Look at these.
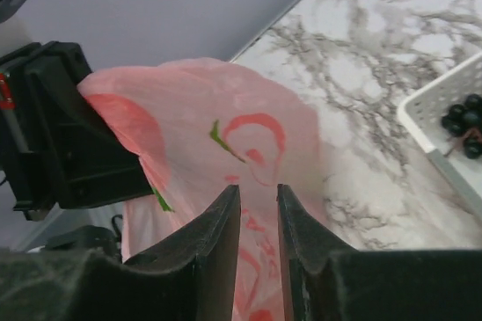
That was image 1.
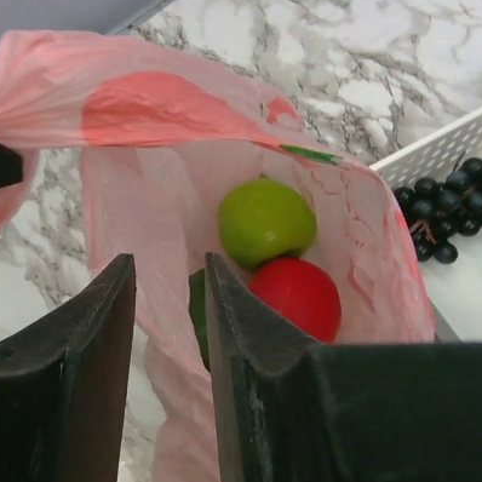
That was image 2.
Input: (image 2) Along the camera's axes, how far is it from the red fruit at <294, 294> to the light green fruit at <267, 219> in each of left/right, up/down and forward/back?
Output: Left 1.6 cm; up 5.2 cm; forward 2.3 cm.
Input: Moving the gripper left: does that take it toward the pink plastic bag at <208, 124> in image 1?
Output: Yes.
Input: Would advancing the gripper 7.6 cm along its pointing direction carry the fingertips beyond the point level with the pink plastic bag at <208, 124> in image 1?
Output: No.
